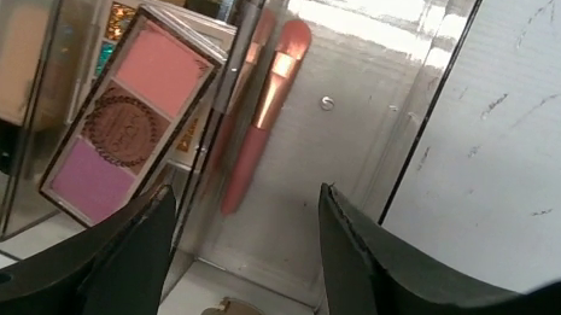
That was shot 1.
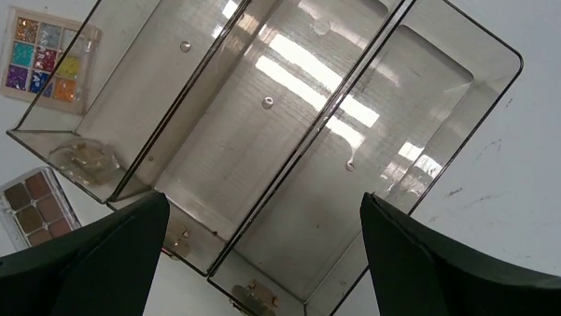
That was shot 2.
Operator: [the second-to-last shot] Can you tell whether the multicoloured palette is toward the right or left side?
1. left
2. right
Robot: 1
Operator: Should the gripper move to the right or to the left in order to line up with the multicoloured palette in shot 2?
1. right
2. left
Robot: 2
